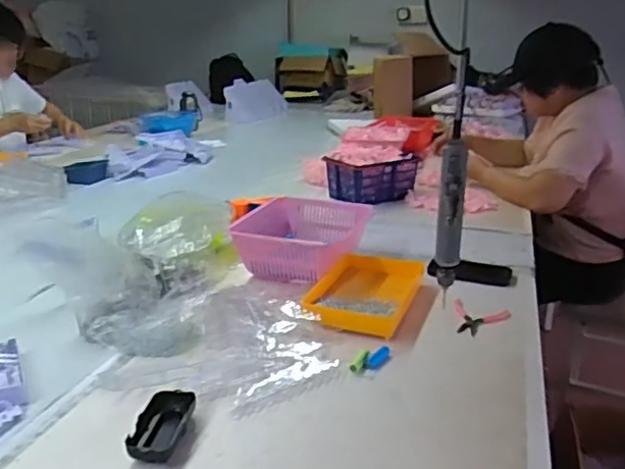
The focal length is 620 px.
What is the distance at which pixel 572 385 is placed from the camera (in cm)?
179.1

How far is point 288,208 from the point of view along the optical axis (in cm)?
127.4

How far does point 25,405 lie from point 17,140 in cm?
178.6

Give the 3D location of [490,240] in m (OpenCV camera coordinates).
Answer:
(0.386, 0.012, 1.352)

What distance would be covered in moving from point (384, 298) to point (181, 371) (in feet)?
1.287

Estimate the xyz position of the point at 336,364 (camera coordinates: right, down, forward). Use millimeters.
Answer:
(33, 175, 839)

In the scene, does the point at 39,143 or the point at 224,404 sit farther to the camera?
the point at 39,143

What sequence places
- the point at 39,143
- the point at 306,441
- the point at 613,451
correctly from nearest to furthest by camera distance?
1. the point at 306,441
2. the point at 613,451
3. the point at 39,143

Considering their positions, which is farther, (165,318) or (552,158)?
(552,158)

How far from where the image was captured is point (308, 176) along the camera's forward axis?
181.3cm

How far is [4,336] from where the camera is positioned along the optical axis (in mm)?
890

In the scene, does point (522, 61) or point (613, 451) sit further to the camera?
point (522, 61)

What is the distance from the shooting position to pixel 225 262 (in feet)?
3.796

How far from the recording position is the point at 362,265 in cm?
115.5

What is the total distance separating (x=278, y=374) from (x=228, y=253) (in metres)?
0.407

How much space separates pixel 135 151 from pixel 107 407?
4.195ft

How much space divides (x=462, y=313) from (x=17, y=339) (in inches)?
26.15

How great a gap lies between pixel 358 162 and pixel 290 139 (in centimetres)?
86.2

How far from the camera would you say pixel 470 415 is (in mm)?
753

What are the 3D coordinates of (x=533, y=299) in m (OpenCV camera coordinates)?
(0.372, 0.109, 1.052)

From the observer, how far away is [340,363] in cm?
83.9

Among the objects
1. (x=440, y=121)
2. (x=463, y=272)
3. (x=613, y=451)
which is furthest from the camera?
(x=440, y=121)

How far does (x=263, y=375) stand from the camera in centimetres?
79.8
